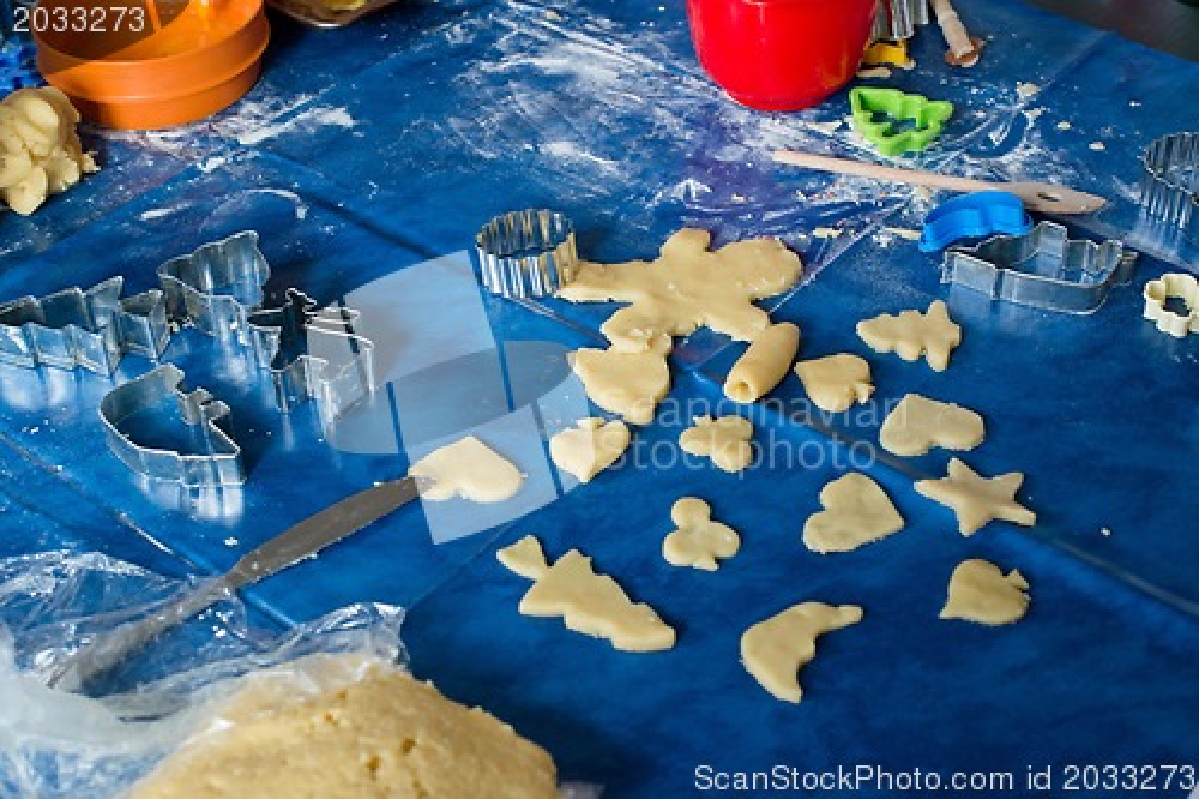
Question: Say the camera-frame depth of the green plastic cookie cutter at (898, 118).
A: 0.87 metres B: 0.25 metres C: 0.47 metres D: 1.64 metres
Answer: D: 1.64 metres

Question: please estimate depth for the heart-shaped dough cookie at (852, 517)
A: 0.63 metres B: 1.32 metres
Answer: B: 1.32 metres

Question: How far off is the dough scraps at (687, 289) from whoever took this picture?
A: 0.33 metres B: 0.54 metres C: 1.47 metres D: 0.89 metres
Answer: C: 1.47 metres

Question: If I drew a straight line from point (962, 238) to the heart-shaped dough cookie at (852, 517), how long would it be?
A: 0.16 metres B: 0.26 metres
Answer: B: 0.26 metres

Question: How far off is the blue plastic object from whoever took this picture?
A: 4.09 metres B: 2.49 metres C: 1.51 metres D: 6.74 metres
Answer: C: 1.51 metres

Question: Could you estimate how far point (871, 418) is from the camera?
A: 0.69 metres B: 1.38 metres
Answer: B: 1.38 metres

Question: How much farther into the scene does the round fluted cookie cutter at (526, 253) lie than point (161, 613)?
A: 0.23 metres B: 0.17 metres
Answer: A: 0.23 metres

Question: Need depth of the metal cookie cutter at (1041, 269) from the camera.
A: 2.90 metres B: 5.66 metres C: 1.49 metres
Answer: C: 1.49 metres

